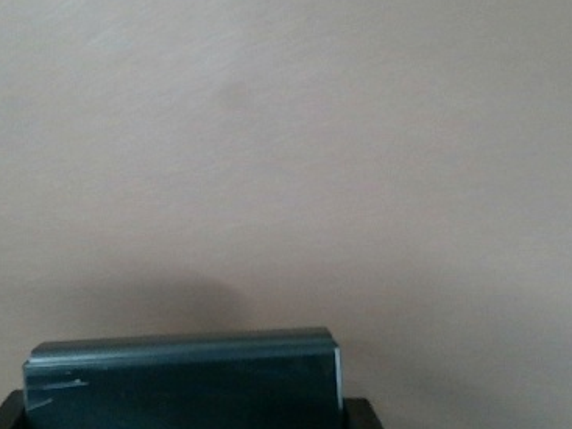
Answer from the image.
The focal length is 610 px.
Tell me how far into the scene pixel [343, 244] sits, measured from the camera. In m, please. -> 0.185 metres.
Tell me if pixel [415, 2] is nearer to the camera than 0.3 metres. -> Yes.
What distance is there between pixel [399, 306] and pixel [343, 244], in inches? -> 1.0 inches.
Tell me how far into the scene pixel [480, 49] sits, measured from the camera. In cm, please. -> 18.3 centimetres.
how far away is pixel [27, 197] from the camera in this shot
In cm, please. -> 18.3 centimetres.
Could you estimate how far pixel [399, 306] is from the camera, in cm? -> 18.7 centimetres.
